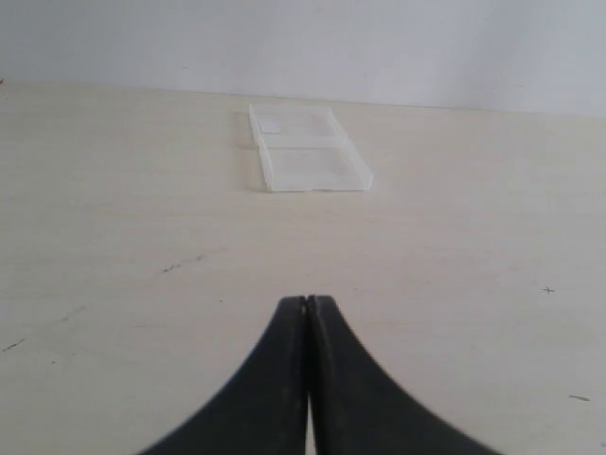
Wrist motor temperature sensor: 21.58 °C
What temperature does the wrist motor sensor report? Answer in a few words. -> 21.58 °C
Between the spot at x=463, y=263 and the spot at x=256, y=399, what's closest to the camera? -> spot at x=256, y=399
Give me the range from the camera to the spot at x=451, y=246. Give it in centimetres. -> 43.4
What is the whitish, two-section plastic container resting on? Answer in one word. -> Table
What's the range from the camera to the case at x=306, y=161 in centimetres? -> 52.6
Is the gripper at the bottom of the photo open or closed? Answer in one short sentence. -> The gripper is closed.
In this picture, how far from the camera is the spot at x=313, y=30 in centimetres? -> 61.9
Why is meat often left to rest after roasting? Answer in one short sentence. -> Resting helps the meat keep its juices when it is cut.
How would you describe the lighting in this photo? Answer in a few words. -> Soft, even and slightly dim
